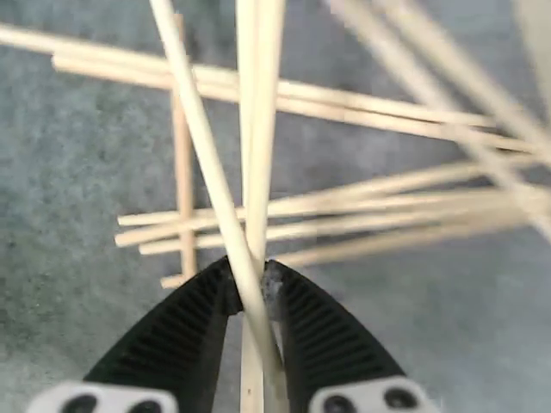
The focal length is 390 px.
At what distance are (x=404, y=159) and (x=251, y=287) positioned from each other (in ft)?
0.327

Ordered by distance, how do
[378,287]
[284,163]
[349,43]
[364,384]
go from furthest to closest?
[378,287] → [284,163] → [349,43] → [364,384]

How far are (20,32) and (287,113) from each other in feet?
0.346

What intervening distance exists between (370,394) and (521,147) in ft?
0.501

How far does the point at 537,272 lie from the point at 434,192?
85 mm

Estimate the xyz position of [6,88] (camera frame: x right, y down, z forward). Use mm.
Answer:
(-110, -47, 153)

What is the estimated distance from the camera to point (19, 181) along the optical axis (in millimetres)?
171

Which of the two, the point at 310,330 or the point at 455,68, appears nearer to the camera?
the point at 310,330

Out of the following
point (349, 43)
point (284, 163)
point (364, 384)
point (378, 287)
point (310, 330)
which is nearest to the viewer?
point (364, 384)

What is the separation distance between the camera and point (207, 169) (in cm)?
11.6

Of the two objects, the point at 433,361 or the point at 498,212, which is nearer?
the point at 498,212

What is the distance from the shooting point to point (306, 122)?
0.546 ft

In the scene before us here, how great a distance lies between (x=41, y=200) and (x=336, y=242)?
139mm

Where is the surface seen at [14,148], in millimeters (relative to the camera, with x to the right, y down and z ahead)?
(-114, -25, 164)

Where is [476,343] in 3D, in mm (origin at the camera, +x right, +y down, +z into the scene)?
(117, 83, 236)

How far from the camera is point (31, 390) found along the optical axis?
0.223 m

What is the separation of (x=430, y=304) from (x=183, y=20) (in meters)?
0.188

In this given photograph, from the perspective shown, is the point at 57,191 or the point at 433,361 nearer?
the point at 57,191

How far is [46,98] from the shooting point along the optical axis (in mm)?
156

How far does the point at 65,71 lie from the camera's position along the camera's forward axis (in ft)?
0.497

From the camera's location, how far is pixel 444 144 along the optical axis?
17.5 centimetres

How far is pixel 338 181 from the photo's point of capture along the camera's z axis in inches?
7.09

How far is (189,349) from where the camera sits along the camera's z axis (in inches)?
3.58
